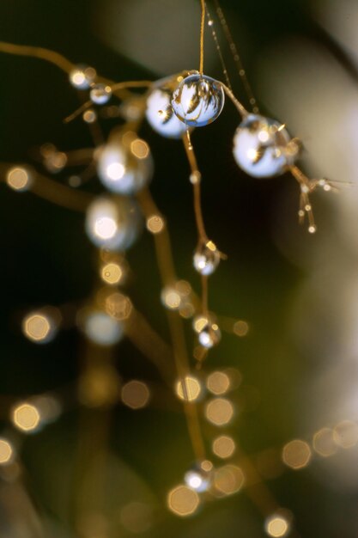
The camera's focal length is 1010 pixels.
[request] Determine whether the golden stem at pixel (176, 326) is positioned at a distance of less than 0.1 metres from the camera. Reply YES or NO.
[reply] YES
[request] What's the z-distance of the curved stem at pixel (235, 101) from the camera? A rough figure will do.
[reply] 0.04 metres
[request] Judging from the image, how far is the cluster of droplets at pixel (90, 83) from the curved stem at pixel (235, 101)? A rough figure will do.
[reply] 0.01 metres
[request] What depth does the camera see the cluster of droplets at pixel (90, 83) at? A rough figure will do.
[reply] 0.05 metres
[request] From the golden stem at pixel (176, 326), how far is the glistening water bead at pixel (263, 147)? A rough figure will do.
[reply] 0.02 metres
